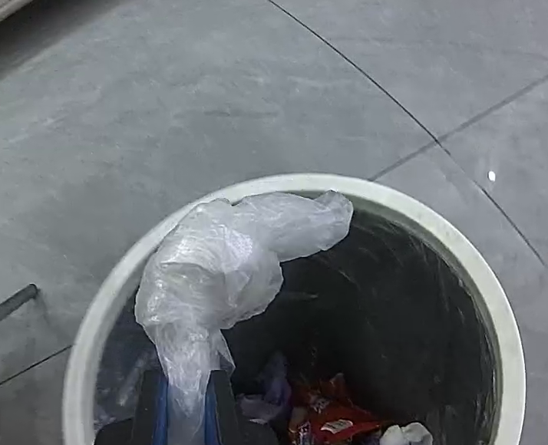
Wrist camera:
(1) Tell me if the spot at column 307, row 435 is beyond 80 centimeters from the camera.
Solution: nope
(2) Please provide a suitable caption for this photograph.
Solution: A gripper holds a crumpled translucent plastic bag over a round waste bin.
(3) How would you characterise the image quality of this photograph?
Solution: The image is somewhat soft and grainy, with the interior of the container appearing dark.
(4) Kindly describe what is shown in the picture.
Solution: Viewed from above, a crumpled piece of clear plastic is held by a gripper over a round, white-rimmed bin containing a red wrapper and other refuse, which stands on a grey tiled floor.
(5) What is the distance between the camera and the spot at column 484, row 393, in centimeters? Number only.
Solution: 21.5
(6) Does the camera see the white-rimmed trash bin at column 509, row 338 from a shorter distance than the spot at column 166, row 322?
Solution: nope
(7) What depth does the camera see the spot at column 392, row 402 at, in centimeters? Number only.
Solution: 35.1
